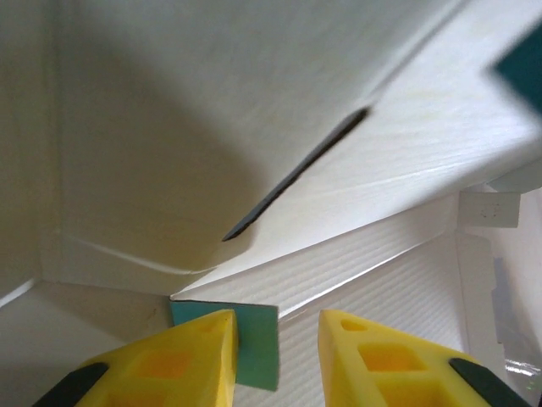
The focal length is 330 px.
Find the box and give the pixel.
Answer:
[381, 170]

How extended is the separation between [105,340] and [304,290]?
7.6cm

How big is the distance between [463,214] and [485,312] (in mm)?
88

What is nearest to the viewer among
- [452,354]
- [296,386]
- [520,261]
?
[452,354]

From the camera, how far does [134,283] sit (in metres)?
0.09

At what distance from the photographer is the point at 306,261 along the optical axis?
14.1 cm

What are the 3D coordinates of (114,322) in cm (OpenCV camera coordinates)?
(-4.4, 3.3, 9.2)

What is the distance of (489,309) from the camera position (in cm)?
27.1

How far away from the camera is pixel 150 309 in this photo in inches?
3.88

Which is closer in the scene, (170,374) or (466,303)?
(170,374)

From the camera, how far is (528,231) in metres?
0.35

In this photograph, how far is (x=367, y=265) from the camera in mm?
167

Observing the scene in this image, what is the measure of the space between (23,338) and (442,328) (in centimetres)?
22.5

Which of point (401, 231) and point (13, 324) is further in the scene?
point (401, 231)

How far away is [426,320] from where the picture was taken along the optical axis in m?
0.20

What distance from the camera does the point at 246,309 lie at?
0.09m

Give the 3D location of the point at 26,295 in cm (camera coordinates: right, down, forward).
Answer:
(-5.9, 2.2, 8.0)

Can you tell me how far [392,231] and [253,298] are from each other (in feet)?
0.32
